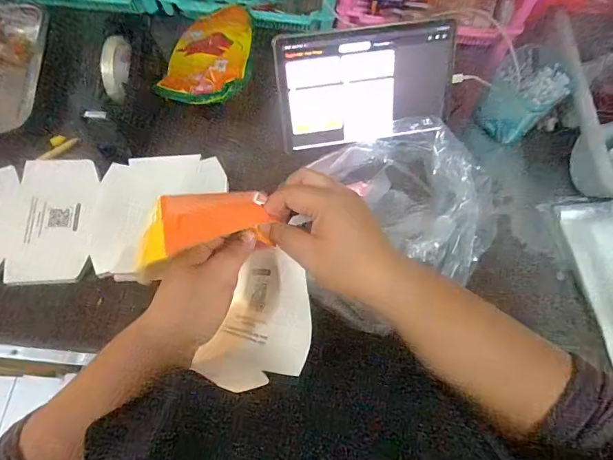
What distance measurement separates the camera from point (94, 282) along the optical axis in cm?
53.2

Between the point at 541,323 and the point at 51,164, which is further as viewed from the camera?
the point at 51,164

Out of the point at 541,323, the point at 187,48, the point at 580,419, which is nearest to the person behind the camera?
the point at 580,419

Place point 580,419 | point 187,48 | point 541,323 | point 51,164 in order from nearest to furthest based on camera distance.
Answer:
point 580,419 < point 541,323 < point 51,164 < point 187,48

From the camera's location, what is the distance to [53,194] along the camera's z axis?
0.567m

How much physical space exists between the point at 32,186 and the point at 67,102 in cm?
18.5

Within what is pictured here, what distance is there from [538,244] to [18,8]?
0.925m

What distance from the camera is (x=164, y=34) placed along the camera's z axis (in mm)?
712

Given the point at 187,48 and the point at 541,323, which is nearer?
the point at 541,323

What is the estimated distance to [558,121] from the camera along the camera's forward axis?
2.032 feet

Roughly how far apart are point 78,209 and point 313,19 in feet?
1.542

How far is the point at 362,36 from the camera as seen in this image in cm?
55.4

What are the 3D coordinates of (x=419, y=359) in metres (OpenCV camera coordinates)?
(0.085, 0.098, 0.303)

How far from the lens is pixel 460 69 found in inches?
26.91

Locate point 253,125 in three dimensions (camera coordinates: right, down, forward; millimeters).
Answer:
(-81, -160, 617)

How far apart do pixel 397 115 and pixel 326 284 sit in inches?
15.46

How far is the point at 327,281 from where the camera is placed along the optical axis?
301 millimetres

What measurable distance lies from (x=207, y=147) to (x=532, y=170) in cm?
50.6

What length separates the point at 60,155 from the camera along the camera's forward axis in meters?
0.606

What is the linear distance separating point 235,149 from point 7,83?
402 millimetres

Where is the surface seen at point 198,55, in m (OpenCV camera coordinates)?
(-0.169, -0.274, 0.631)

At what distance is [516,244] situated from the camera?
1.892 ft

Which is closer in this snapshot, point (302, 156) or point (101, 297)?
point (101, 297)
